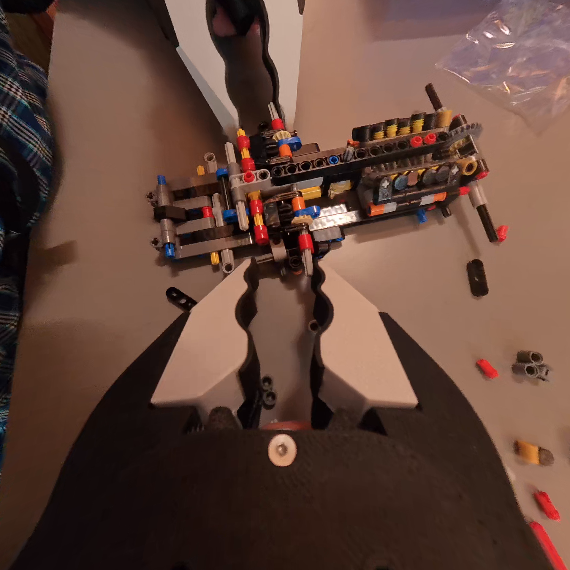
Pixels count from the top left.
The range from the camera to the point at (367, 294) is 151 millimetres.
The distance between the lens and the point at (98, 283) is 156 millimetres.
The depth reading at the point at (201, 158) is 177 millimetres.
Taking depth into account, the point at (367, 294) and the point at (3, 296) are 223 millimetres apart.
